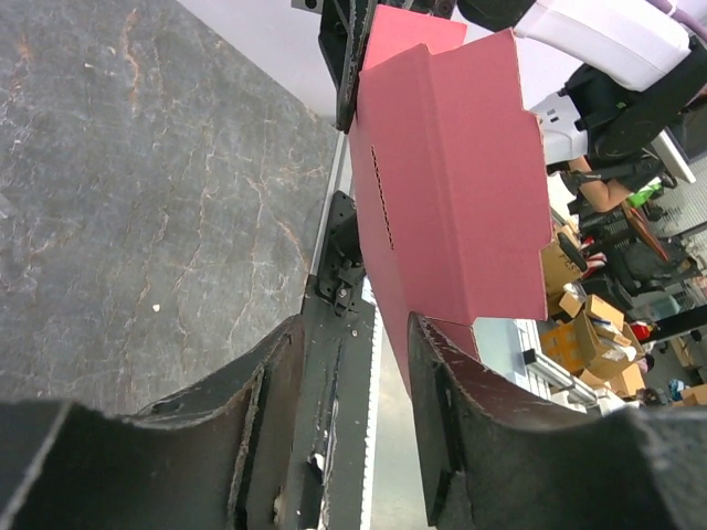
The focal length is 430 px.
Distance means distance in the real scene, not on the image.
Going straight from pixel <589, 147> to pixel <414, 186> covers 40.1 cm.
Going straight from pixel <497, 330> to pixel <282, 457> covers 78.4 cm.
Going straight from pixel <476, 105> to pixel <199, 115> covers 51.0 cm.
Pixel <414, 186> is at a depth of 13.8 cm.
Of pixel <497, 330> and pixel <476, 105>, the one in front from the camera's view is pixel <476, 105>.
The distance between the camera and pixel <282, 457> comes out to 10.7 cm.
